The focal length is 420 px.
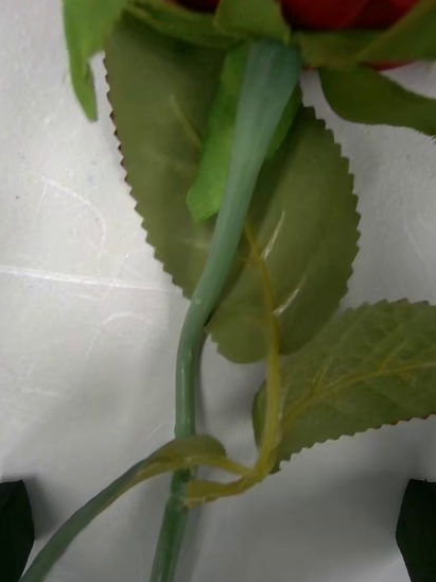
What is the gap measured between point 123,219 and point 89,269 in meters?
0.01

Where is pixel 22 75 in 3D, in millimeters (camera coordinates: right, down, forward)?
(-42, -46, 87)

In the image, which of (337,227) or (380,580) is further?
(380,580)

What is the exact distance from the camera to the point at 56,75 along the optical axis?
3.44 inches

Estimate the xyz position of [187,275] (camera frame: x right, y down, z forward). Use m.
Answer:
(-0.007, -0.003, 0.092)

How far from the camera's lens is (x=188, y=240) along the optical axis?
91 mm

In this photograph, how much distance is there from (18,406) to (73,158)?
0.06 meters

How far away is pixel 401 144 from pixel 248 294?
1.84 inches

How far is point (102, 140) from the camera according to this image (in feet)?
0.29

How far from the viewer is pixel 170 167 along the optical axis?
8.7 centimetres

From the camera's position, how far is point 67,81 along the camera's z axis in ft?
0.29

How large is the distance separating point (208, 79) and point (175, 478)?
0.09 metres

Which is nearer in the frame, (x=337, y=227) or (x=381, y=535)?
(x=337, y=227)

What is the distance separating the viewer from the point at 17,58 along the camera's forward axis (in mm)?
87

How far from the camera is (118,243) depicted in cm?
9.3

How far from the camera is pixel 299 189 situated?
3.22 inches

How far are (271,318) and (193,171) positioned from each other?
0.04 metres

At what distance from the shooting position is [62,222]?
0.302 ft

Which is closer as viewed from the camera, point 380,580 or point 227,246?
point 227,246

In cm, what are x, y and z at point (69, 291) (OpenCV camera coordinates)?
(-3.4, 0.0, 9.5)

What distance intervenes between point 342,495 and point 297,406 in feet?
0.12
